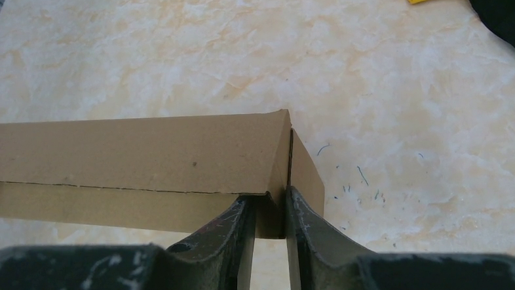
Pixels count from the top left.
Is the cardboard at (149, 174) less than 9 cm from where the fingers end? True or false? true
